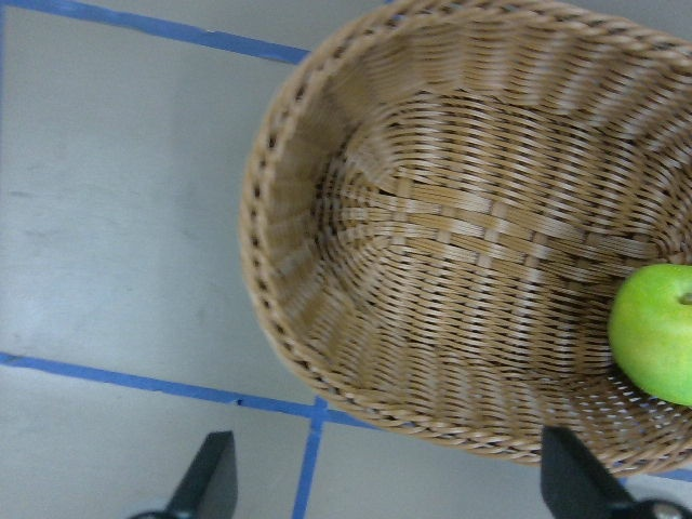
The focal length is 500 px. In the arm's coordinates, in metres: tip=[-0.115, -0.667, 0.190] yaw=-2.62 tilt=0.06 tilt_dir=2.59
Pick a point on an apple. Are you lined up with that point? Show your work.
Apple: at (650, 323)
Spot straight below the gripper: (361, 308)
Offset right in the picture ~ 0.169 m
Offset up in the picture ~ -0.005 m
Picture right, in the arm's axes = (cos(yaw), sin(yaw)) = (cos(-2.62), sin(-2.62)) = (-0.867, -0.498)
Picture up, in the arm's axes = (-sin(yaw), cos(yaw)) = (0.498, -0.867)
Move = offset right * picture right + offset up * picture up = 0.169 * (-0.867, -0.498) + (-0.005) * (0.498, -0.867) = (-0.149, -0.080) m
Goal = tip + move = (-0.115, -0.667) + (-0.149, -0.080) = (-0.264, -0.747) m
Distance to move = sqrt((-0.149)**2 + (-0.080)**2) = 0.169 m
Lined up (within 0.02 m)? 0.169 >= 0.02, so no
